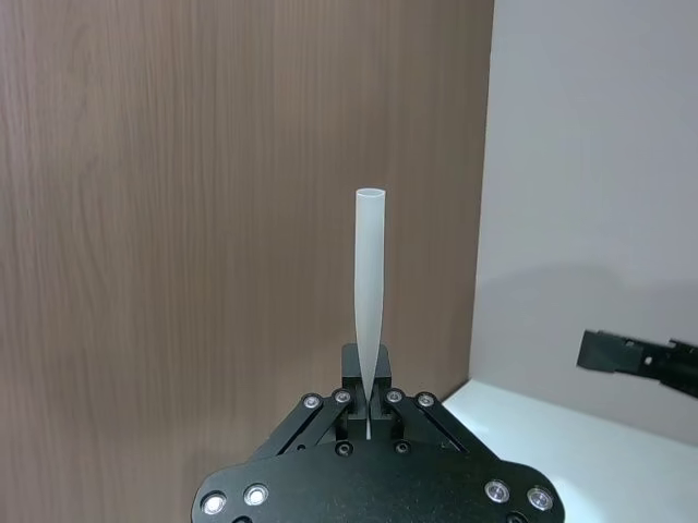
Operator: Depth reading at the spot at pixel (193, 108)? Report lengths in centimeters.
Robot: Depth: 31.8 centimetres.
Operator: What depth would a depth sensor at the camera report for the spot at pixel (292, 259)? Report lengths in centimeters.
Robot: Around 42.7 centimetres.
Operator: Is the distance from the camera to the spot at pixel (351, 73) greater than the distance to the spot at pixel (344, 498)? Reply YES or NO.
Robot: YES.
